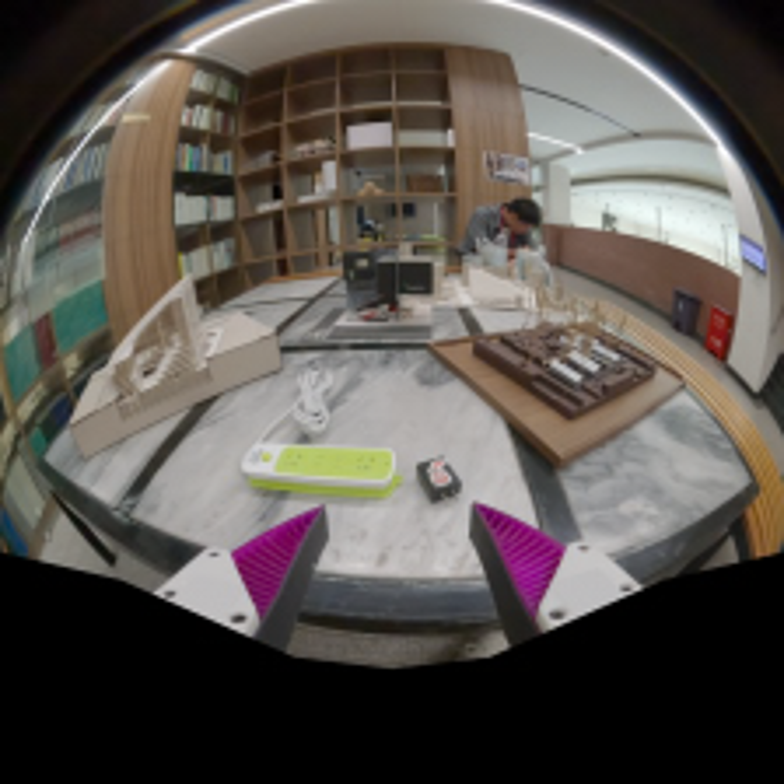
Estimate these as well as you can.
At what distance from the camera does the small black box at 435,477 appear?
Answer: 13.5 in.
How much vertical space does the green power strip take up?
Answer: 1.2 in.
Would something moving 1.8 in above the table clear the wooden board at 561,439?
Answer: Yep.
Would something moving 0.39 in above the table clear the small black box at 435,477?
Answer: Nope.
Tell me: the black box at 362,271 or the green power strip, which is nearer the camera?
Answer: The green power strip.
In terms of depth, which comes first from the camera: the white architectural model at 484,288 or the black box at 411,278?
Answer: The black box.
